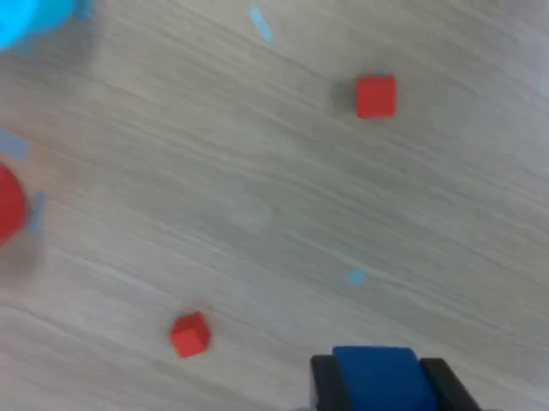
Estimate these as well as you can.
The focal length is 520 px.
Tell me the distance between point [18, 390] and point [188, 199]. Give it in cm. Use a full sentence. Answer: The direct distance between point [18, 390] and point [188, 199] works out to 28.2 centimetres.
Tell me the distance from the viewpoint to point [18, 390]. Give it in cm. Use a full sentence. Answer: From the lens, point [18, 390] is about 52.6 centimetres away.
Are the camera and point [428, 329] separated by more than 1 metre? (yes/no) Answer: No
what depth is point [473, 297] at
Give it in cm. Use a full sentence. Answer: Point [473, 297] has a depth from the camera of 43.1 centimetres.
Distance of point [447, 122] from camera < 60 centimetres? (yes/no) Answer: Yes
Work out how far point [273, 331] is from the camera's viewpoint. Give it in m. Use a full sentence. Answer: The estimated depth of point [273, 331] from the camera is 0.466 metres.
